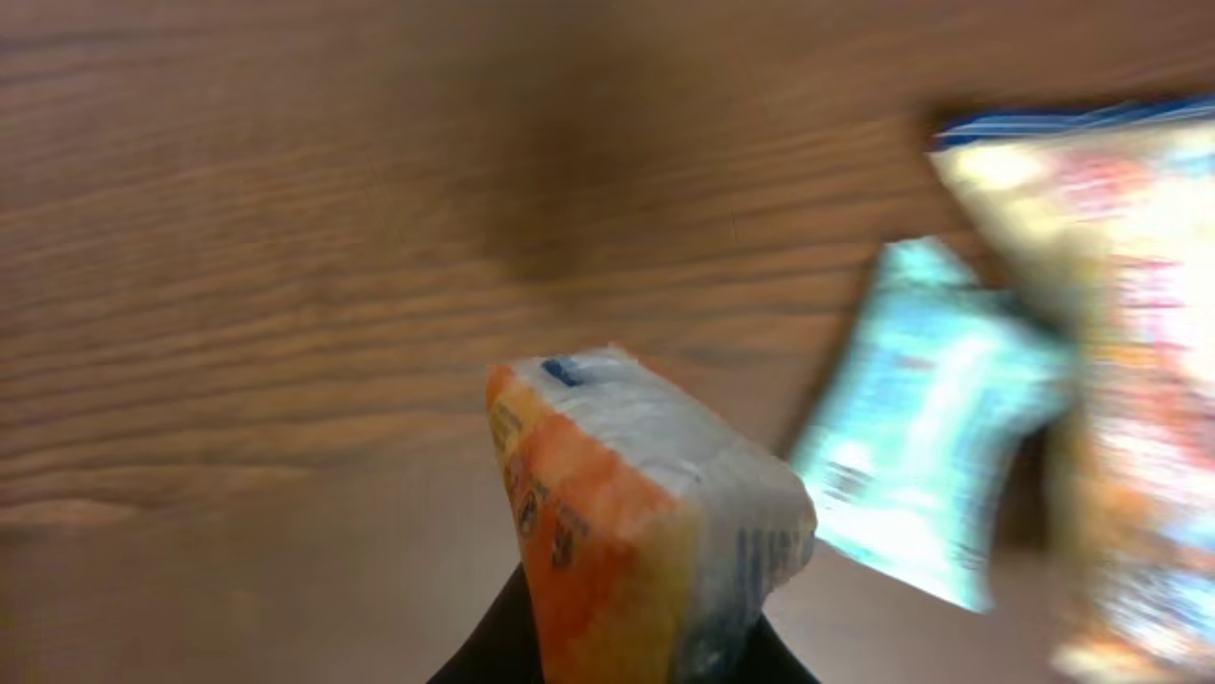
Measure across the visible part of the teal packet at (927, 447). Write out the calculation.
Real size ≈ 12.2 cm
Edge pixels: (874, 566), (998, 293)
Size in the image = √((998 - 874)² + (566 - 293)²) = 300 px
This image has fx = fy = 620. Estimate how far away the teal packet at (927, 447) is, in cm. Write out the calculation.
Distance = focal length × real size / size in the image = 620 × 12.2 / 300 = 25.2 cm
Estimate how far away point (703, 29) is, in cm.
27.5
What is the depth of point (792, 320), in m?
0.267
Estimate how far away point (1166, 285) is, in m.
0.234
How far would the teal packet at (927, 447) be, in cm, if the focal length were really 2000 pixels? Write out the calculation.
Distance = focal length × real size / size in the image = 2000 × 12.2 / 300 = 81.3 cm
